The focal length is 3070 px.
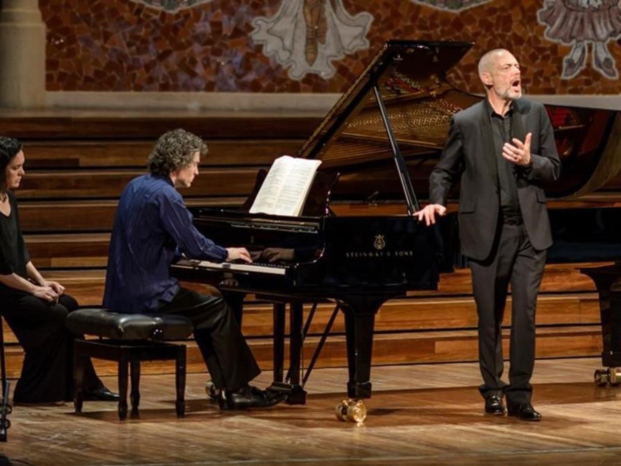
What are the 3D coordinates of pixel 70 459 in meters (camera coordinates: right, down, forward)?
(-0.77, 0.72, 9.78)

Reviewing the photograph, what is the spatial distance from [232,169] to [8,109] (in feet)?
10.8

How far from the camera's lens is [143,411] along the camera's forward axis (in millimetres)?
11542

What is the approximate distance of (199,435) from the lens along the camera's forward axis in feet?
34.8

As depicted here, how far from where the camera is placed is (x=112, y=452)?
994 centimetres

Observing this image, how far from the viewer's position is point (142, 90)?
2045 centimetres

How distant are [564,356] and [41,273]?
247 centimetres

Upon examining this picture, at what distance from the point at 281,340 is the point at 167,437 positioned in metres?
1.65

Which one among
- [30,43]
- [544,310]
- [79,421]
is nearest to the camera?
[79,421]

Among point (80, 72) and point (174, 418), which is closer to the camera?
point (174, 418)

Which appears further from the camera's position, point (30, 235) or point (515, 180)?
point (30, 235)

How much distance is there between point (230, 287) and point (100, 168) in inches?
199

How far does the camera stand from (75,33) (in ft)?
66.3

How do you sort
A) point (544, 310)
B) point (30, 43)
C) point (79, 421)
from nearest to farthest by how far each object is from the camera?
point (79, 421) → point (544, 310) → point (30, 43)

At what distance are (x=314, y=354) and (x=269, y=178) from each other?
0.79 metres

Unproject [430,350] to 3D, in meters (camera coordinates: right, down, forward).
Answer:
(0.55, 0.54, 14.02)

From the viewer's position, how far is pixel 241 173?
16.1 meters

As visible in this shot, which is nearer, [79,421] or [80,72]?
[79,421]

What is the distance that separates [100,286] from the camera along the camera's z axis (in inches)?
539

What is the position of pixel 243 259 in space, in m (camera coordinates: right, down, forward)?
(-0.25, 0.10, 11.21)

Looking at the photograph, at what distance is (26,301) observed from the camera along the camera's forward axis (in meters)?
11.6

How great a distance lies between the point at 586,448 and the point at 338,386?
8.91 feet

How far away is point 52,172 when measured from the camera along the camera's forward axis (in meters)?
15.9
